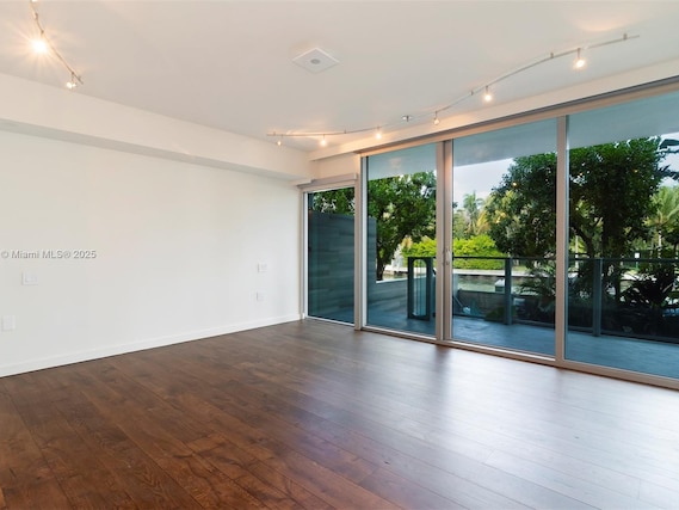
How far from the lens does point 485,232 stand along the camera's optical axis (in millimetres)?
4328

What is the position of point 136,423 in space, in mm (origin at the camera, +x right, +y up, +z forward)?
(-1398, -1158, 2469)

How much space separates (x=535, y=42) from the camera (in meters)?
2.78

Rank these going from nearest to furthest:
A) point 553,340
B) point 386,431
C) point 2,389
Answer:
point 386,431, point 2,389, point 553,340

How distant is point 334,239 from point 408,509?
4.53 meters

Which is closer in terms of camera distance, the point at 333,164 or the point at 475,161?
the point at 475,161

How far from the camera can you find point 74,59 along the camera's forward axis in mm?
2831

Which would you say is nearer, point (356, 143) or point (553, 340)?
point (553, 340)

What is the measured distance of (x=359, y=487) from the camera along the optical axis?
6.04ft

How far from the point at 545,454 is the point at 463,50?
282cm

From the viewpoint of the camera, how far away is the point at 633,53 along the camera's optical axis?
296 centimetres

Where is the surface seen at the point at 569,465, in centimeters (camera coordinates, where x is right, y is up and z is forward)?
(125, -115, 206)

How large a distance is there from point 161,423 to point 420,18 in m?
3.25

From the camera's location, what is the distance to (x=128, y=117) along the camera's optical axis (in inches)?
149

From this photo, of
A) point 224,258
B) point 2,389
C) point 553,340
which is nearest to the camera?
point 2,389

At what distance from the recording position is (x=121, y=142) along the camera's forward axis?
3.78m

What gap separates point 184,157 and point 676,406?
521 centimetres

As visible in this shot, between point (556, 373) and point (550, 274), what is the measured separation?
1.00m

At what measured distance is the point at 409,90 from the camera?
139 inches

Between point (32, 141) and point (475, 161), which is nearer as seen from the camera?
point (32, 141)

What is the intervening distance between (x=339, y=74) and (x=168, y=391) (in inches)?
121

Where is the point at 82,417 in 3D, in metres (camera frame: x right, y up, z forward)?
(-1.83, -1.16, 2.54)

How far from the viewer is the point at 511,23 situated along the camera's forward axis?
2.55m
